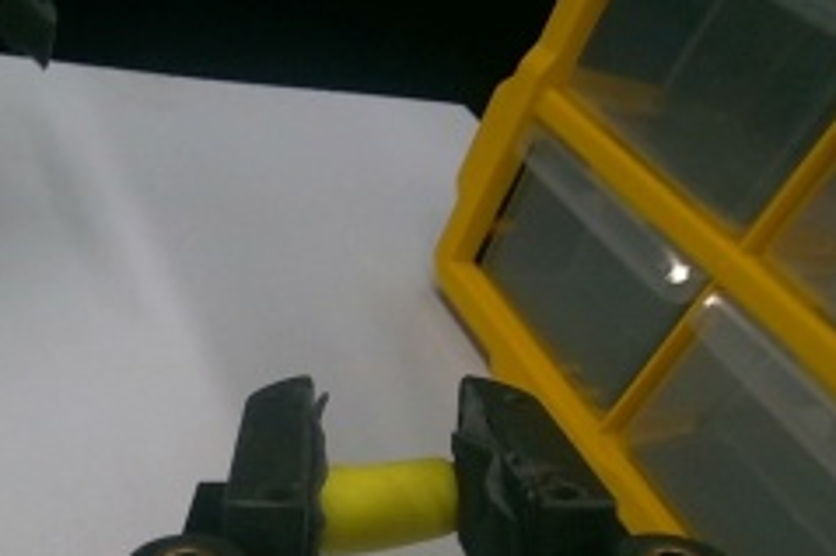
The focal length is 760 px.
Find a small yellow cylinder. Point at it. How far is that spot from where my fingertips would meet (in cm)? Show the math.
Where the fingertips would meet: pixel (384, 435), depth ≈ 11.2 cm
Small yellow cylinder: pixel (386, 505), depth ≈ 9.2 cm
Forward = object depth - fingertip depth = 9.2 - 11.2 = -2.0 cm
Right of the fingertips ≈ -0.1 cm
Down from the fingertips ≈ 0.7 cm
Total distance = sqrt(forward^2 + right^2 + down^2) = sqrt((-2.0)^2 + (-0.1)^2 + 0.7^2) = 2.1 cm
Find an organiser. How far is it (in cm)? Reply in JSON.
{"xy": [774, 302], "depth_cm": 25.1}
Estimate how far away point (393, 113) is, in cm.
57.2
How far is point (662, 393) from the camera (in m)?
0.30
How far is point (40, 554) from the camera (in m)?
0.24
